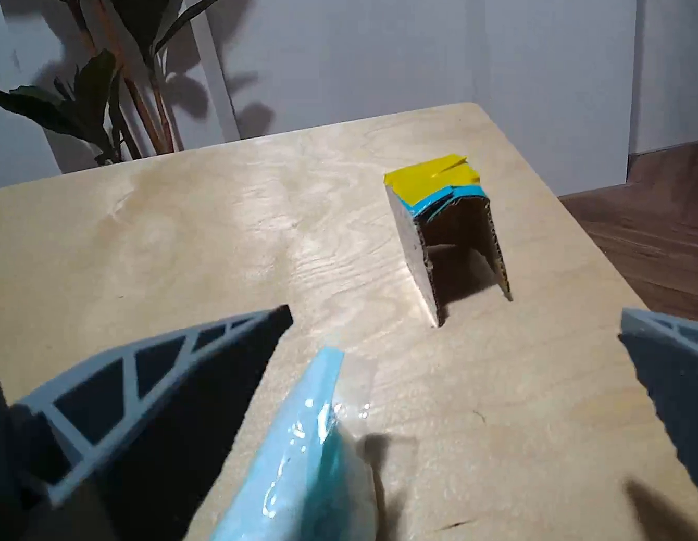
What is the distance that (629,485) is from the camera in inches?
6.71

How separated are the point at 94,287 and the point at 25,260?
9.3 centimetres

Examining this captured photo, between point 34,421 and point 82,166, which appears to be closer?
point 34,421

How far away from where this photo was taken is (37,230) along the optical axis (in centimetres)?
42.8

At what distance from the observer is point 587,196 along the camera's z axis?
1.615 m

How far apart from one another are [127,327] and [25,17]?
138.2 cm

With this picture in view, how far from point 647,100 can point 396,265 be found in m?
1.831

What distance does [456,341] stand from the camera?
0.804 feet

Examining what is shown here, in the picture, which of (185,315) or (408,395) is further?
(185,315)

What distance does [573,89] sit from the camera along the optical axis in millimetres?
1429

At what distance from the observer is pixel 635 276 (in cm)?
126.6

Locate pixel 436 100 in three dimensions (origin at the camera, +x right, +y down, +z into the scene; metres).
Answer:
(0.270, -0.558, 1.624)

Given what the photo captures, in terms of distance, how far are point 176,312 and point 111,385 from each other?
228 mm

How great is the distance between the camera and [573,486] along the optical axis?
17.7cm

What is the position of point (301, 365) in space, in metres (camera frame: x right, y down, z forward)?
(-0.024, 0.046, 0.257)

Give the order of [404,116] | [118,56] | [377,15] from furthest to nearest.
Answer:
[377,15] → [118,56] → [404,116]

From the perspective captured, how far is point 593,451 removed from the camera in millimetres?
185
